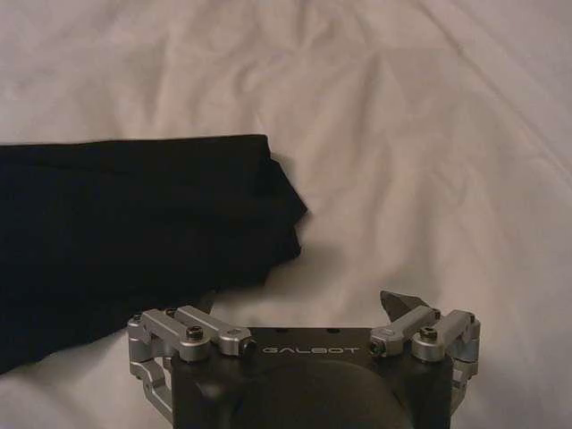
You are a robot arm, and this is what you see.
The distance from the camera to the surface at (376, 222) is 0.272 m.
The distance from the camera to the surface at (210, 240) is 0.244 m.
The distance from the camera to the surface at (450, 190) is 0.286 m.
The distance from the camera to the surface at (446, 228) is 0.270 m.
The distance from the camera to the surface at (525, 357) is 0.221 m.
